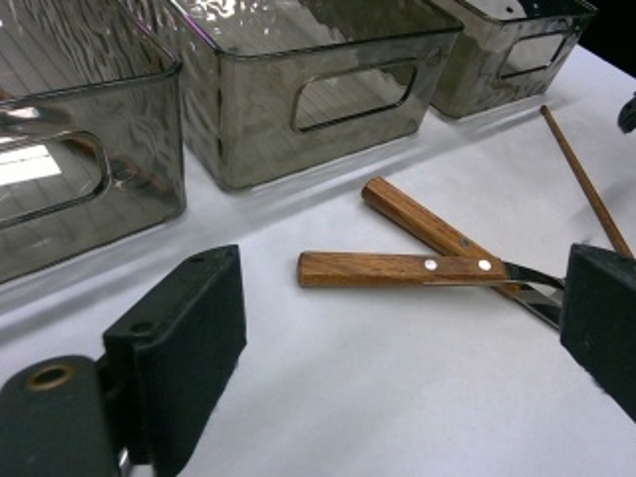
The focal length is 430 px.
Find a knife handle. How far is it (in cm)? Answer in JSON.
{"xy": [326, 269], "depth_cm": 19.5}
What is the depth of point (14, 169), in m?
0.199
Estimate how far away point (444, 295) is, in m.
0.217
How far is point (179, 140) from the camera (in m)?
0.177
